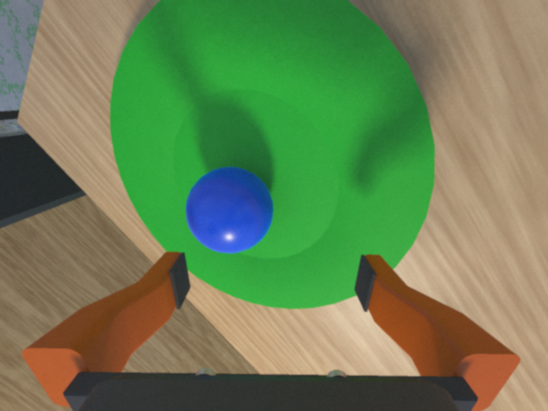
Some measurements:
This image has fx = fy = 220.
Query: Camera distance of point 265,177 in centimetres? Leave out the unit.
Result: 15.9
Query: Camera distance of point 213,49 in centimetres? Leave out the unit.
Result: 12.5
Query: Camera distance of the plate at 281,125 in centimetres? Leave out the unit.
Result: 13.9
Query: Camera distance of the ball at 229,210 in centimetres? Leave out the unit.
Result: 11.8
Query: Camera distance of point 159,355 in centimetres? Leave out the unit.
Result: 50.2
